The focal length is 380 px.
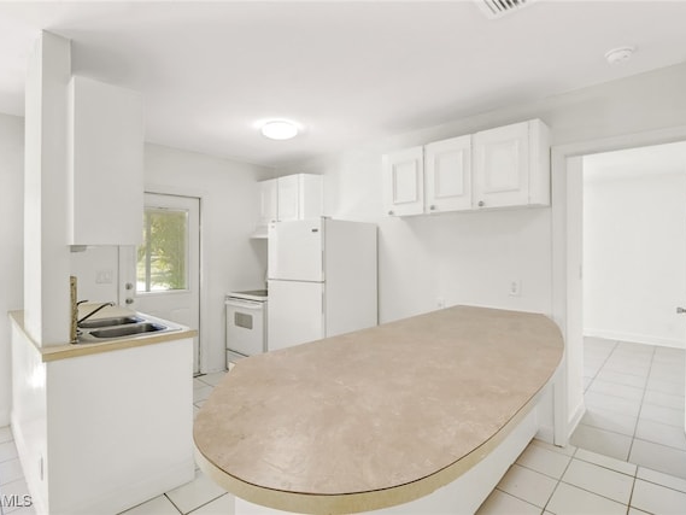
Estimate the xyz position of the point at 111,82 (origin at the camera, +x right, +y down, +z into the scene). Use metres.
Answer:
(-1.48, -1.11, 2.38)

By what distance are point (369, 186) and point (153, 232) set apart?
88.1 inches

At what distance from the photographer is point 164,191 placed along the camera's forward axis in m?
3.78

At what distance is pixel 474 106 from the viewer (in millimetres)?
2820

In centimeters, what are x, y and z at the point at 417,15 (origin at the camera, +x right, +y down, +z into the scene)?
(34, -110, 173)

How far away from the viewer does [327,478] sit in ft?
2.24

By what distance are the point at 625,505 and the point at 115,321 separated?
10.8 ft

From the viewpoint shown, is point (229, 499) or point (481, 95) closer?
point (229, 499)

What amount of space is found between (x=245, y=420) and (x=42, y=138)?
5.96 ft

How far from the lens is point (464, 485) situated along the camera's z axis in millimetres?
1639

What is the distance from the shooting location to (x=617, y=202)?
564cm

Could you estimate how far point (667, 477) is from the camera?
2270mm

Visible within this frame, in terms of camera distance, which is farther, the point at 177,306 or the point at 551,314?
the point at 177,306

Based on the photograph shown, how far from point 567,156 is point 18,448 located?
420cm

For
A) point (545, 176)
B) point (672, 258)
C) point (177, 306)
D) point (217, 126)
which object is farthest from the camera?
point (672, 258)

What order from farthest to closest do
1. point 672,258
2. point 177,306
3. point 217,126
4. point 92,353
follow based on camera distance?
point 672,258 → point 177,306 → point 217,126 → point 92,353

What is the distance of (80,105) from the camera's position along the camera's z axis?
1836 millimetres

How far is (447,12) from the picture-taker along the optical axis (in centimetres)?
172

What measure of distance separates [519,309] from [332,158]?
2372 millimetres

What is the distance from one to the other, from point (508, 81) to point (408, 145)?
1095 mm

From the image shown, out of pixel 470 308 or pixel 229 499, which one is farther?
pixel 470 308

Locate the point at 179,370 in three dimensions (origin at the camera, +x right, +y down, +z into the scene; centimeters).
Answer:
(-95, 66, 218)

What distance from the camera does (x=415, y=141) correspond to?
336 cm
